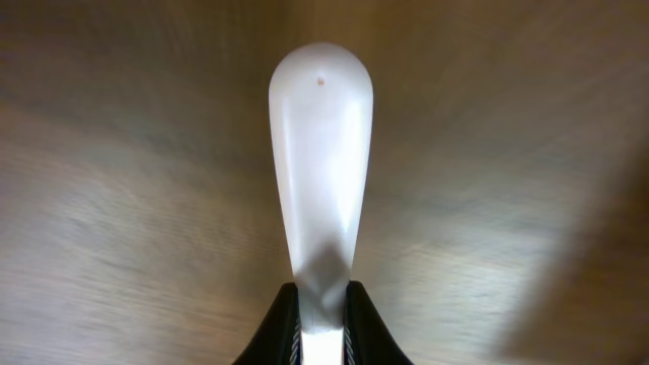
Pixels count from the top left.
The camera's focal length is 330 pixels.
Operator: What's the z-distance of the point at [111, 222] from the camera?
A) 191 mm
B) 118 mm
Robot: B
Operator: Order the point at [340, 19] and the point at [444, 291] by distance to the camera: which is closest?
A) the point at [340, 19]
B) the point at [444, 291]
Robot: A
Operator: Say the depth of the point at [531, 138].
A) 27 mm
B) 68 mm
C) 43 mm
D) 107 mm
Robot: D
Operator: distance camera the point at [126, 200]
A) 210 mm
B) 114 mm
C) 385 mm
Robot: B
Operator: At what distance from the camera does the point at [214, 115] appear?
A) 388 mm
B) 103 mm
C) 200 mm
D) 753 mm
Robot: B
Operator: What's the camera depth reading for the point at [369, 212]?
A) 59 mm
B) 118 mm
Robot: B
